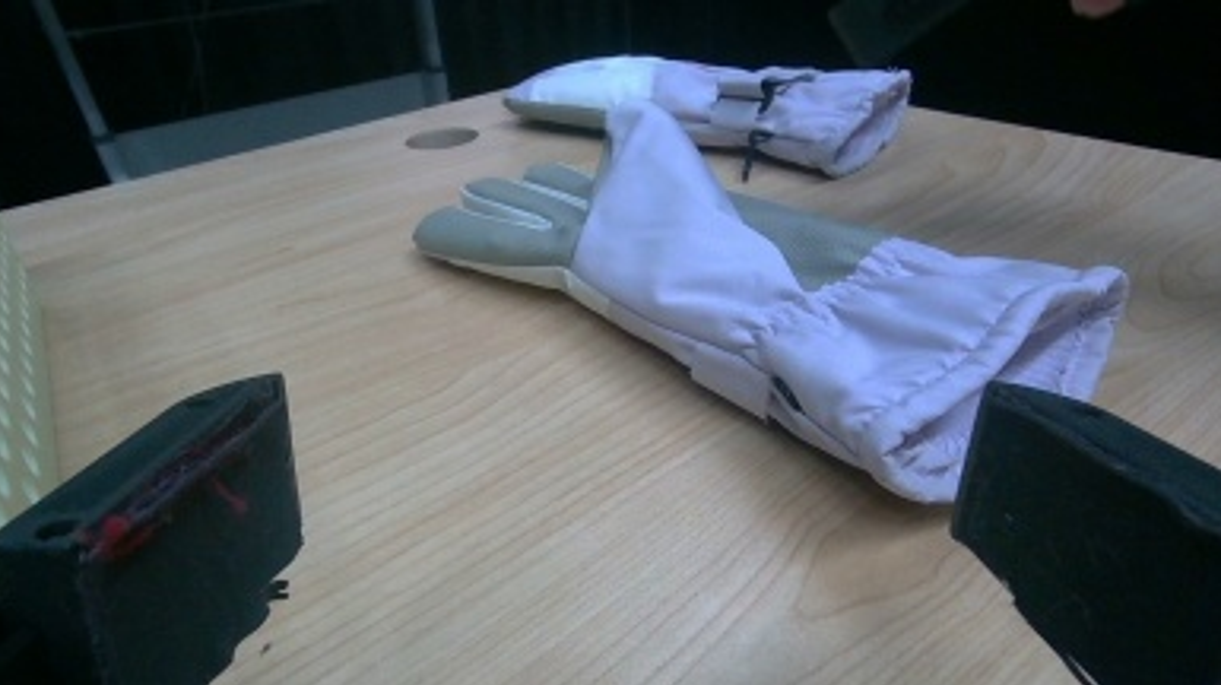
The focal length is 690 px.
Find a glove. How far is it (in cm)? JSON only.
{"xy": [816, 118], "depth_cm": 35.1}
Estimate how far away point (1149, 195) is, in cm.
31.4
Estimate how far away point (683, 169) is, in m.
0.237
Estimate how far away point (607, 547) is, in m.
0.169
